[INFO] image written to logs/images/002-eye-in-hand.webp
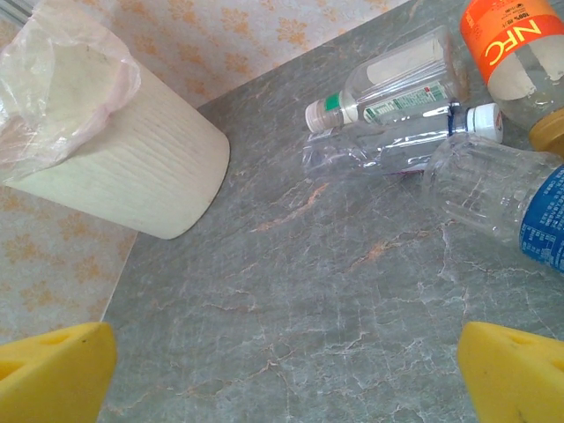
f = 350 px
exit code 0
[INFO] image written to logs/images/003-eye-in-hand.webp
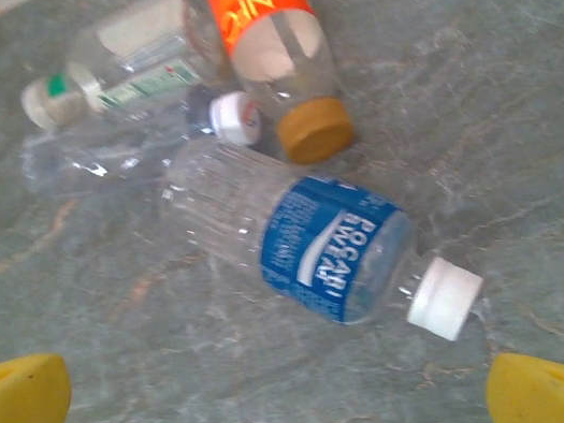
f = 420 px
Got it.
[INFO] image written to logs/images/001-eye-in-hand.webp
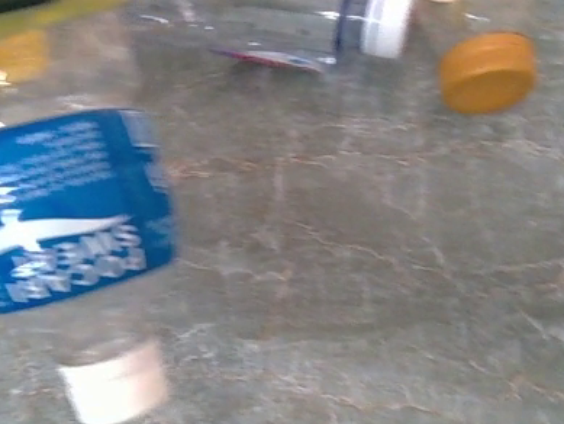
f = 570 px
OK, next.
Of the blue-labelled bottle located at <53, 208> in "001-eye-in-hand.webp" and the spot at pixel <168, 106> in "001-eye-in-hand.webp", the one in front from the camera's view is the blue-labelled bottle located at <53, 208> in "001-eye-in-hand.webp".
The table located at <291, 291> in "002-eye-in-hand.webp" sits 36.0cm from the camera.
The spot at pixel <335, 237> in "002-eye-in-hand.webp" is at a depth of 35.2cm.
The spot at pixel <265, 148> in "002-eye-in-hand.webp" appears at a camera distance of 51.4cm.
